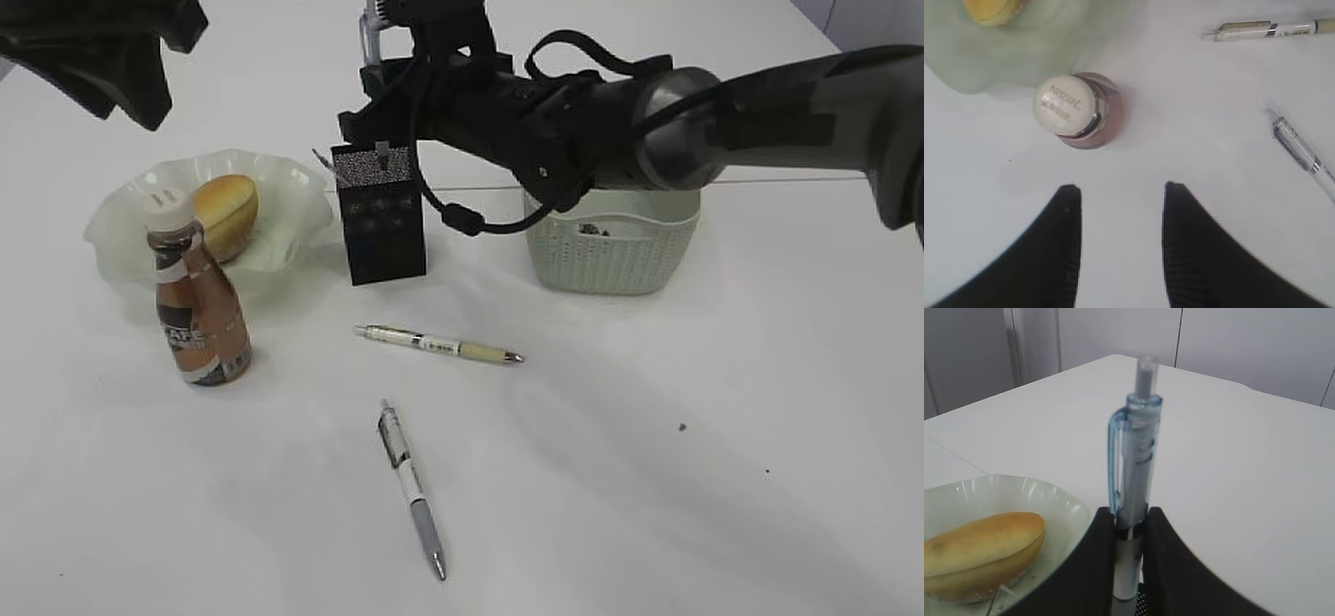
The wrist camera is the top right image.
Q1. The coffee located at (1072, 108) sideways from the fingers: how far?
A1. left 2.4 cm

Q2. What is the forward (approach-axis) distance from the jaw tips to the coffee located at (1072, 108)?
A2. 10.0 cm

